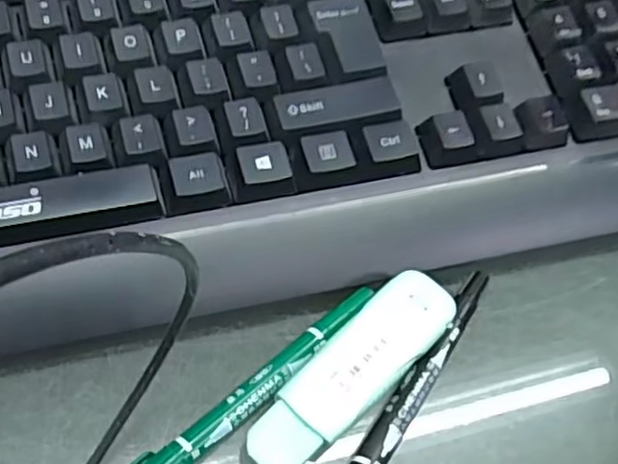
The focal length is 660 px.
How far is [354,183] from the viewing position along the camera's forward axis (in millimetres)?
254

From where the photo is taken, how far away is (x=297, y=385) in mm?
214

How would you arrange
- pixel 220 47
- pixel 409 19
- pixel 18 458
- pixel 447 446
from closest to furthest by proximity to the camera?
pixel 18 458 → pixel 447 446 → pixel 220 47 → pixel 409 19

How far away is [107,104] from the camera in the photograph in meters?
0.237

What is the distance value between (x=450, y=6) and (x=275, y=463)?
19.4cm

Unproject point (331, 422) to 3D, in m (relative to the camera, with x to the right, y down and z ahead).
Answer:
(0.007, 0.061, 0.210)

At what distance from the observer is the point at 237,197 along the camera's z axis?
23.7 cm

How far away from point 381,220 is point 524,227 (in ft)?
0.196

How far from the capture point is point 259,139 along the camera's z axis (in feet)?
0.808

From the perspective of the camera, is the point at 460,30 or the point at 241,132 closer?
the point at 241,132

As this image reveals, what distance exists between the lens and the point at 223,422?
0.679ft

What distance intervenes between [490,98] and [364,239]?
0.074 m

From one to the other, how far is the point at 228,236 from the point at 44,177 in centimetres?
6.6

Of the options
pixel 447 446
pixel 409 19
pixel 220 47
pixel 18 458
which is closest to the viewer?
pixel 18 458

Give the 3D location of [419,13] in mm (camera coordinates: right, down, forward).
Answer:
(39, -82, 290)

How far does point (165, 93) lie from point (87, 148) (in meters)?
0.036

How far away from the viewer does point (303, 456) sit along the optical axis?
205mm

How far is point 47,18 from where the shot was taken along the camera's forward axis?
0.247 meters

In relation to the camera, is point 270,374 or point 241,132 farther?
point 241,132

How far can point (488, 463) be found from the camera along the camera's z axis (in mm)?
231

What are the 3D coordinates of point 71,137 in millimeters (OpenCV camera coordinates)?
(-83, -33, 228)

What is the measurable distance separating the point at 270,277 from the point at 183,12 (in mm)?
106
